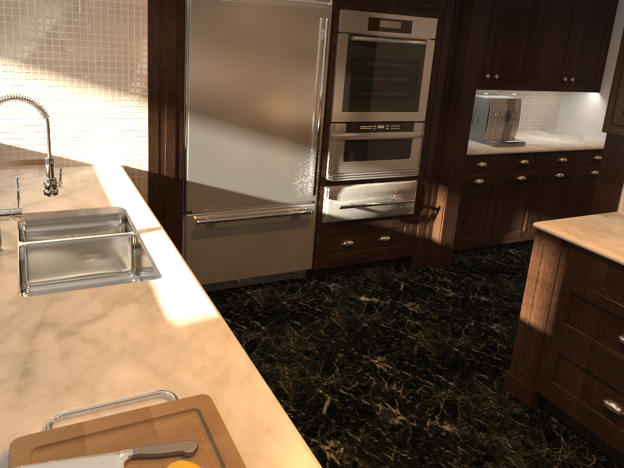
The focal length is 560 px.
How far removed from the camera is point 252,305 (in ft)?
11.8

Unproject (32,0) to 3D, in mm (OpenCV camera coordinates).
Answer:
(-1349, -1120, 2596)

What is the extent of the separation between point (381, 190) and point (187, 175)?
139cm

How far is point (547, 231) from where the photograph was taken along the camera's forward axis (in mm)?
2593

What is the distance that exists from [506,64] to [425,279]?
1.89 m

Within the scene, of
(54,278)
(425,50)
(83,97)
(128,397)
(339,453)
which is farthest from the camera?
(425,50)

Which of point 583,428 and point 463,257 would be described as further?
point 463,257

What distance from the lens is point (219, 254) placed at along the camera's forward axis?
11.6 feet

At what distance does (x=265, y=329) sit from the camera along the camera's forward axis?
3335 mm

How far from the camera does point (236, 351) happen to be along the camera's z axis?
1.45 meters

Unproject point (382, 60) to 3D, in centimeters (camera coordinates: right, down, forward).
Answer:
(46, -114, 357)

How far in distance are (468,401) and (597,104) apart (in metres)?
3.54

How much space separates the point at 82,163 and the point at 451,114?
2.49m

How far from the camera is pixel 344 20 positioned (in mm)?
3353

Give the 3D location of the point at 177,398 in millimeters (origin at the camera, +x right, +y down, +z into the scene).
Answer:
(-289, 352, 1246)

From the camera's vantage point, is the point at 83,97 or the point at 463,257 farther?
the point at 463,257

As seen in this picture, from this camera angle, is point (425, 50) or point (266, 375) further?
point (425, 50)

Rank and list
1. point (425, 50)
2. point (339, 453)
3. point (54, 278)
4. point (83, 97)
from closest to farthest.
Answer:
point (54, 278), point (339, 453), point (83, 97), point (425, 50)

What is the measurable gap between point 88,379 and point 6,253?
2.72ft

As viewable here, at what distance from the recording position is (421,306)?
375 centimetres

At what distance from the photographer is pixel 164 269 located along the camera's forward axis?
1869mm

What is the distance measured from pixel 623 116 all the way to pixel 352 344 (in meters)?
1.82

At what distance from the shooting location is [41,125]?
282cm
